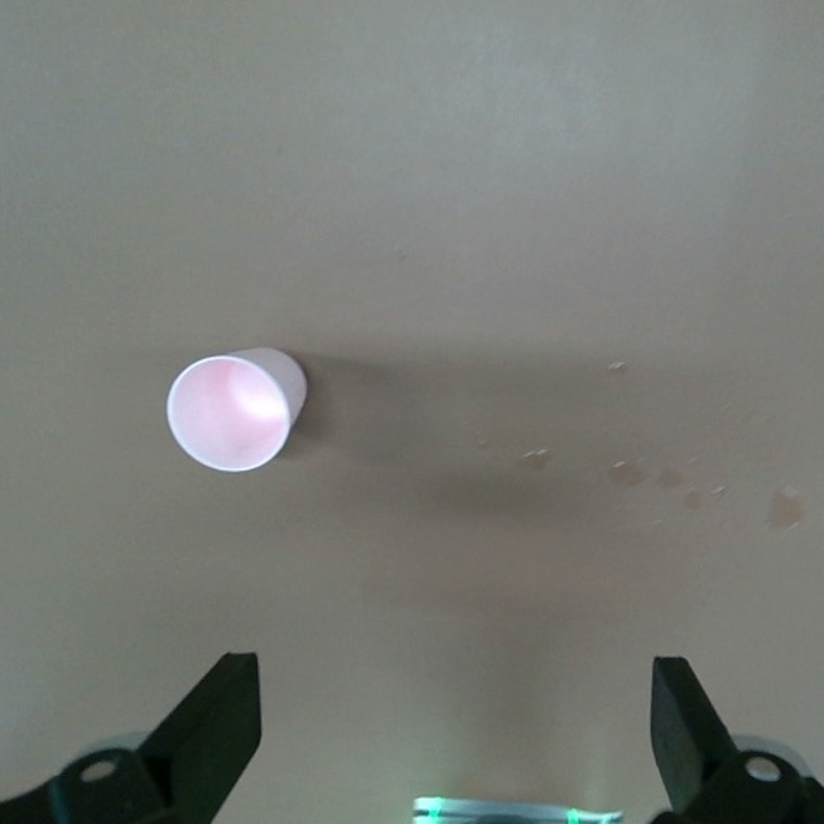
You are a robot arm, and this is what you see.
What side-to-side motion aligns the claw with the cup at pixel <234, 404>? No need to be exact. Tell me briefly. 0.19 m to the left, approximately.
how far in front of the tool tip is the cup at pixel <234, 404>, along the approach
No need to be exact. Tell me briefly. Something like 0.33 m.
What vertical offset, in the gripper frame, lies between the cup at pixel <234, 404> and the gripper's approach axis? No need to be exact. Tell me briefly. About 0.04 m up.
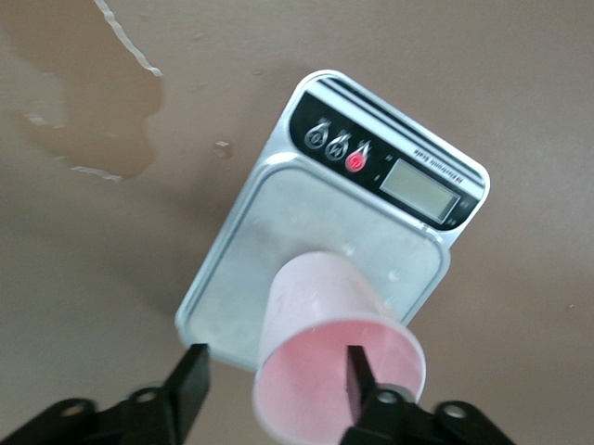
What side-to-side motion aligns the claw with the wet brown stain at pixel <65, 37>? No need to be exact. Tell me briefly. 0.12 m to the left, approximately.
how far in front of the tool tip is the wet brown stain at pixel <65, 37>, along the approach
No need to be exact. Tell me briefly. Something like 0.05 m.
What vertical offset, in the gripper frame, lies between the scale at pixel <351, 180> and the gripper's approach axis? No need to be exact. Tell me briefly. About 0.09 m up.
